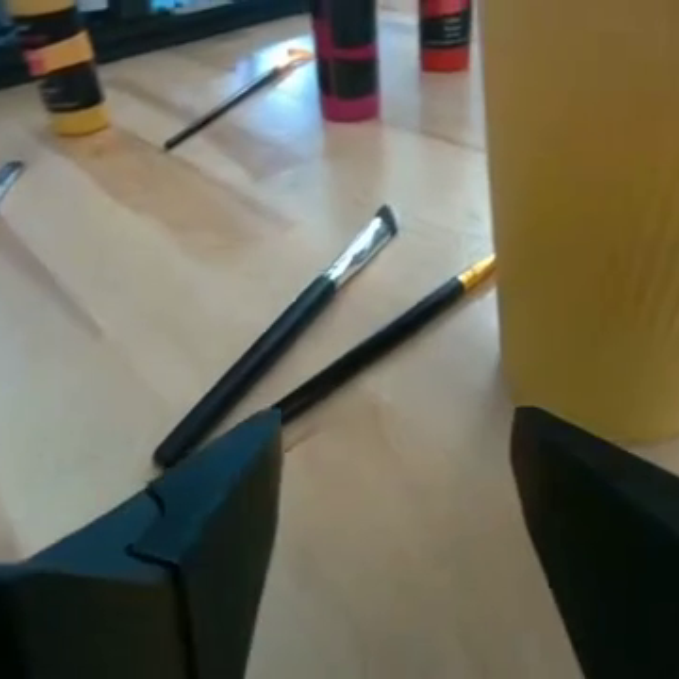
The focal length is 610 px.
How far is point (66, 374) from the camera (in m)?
0.181
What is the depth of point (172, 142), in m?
0.321
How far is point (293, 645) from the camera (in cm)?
11.4
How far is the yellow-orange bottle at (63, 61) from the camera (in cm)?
32.4
